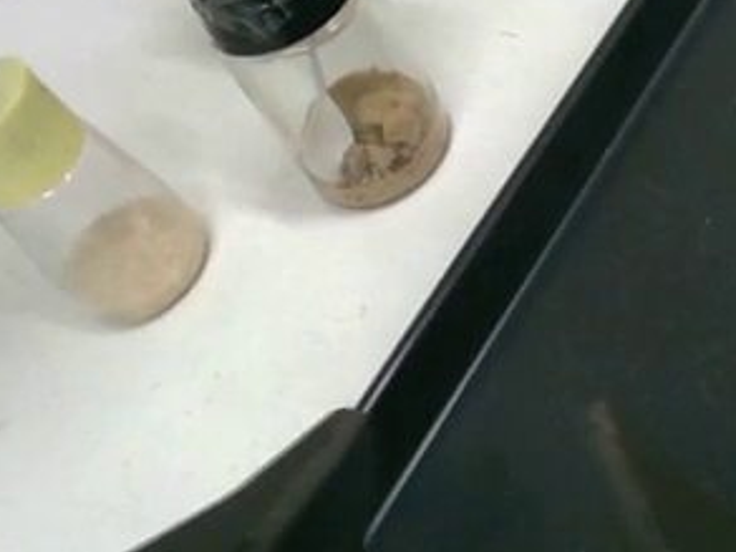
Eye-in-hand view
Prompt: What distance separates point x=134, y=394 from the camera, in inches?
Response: ~16.4 inches

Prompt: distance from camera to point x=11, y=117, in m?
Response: ~0.368 metres

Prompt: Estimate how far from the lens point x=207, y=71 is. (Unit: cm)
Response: ~52.7 centimetres

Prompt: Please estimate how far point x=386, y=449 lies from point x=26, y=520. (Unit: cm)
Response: ~15.9 centimetres

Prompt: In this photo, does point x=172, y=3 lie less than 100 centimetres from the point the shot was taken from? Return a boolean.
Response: true

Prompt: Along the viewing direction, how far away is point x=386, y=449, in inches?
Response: ~13.1 inches

